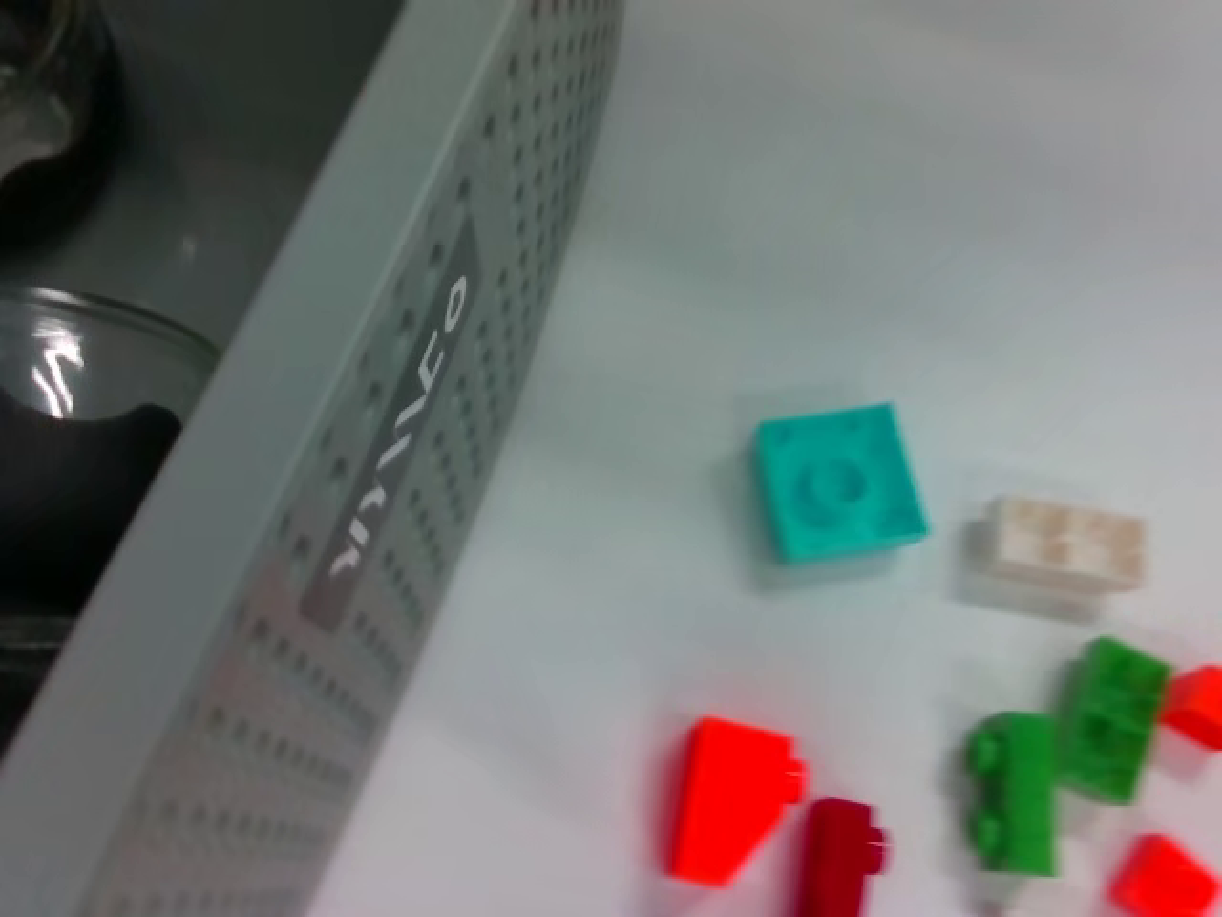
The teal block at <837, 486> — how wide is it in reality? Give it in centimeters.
Approx. 3.3 centimeters
